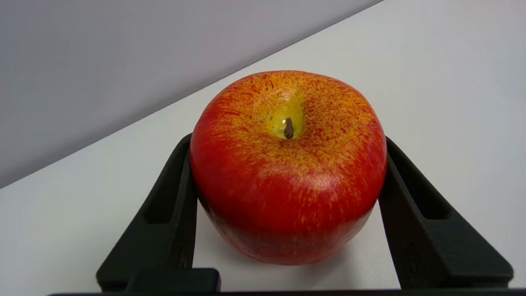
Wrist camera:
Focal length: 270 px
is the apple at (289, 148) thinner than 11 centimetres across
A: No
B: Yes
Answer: B: Yes
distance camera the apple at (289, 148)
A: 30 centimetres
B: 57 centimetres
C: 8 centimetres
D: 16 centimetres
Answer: C: 8 centimetres
